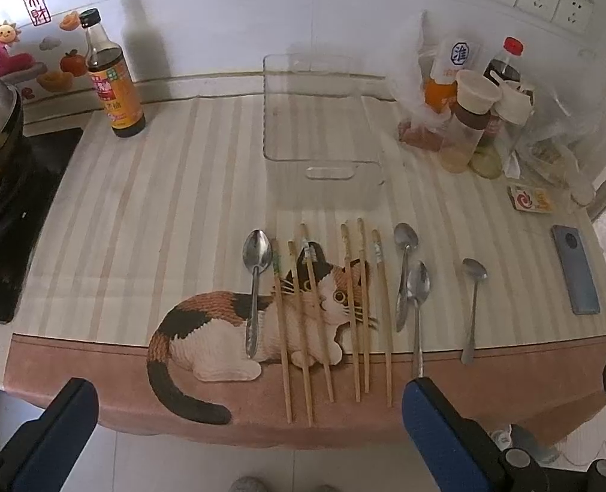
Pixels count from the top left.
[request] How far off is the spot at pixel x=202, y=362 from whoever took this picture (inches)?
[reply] 15.8 in
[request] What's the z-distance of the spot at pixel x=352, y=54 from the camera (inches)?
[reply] 23.6 in
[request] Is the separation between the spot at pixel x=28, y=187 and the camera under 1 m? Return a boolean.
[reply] True
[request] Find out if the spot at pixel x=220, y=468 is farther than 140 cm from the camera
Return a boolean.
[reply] False
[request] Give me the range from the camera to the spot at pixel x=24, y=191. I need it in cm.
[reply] 49.5 cm
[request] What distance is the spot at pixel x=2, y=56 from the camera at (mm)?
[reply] 472 mm
